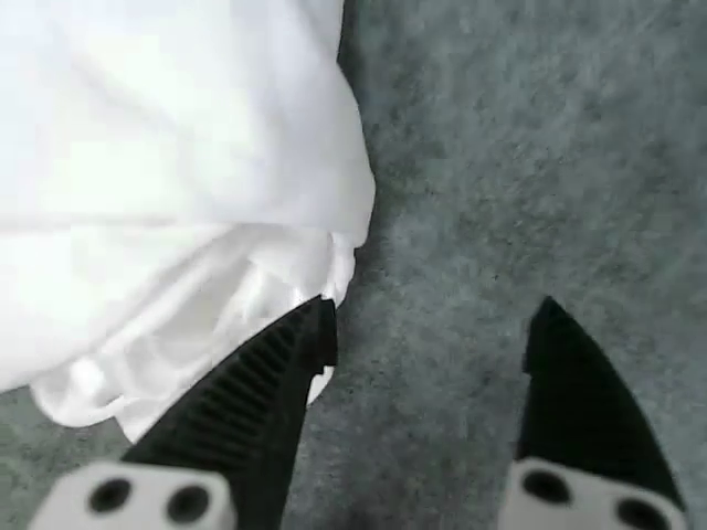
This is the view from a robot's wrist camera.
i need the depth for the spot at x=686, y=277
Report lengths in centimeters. It's 20.4 cm away.
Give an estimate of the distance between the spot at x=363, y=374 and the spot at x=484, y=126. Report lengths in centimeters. Estimated: 10.6 cm.
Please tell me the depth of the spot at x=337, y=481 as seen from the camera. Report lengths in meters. It's about 0.222 m away.
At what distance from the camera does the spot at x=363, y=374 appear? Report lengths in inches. That's 8.0 in.
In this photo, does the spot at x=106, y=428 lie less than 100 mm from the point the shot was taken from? No
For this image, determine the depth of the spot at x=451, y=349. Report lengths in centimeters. I'd say 20.4 cm.
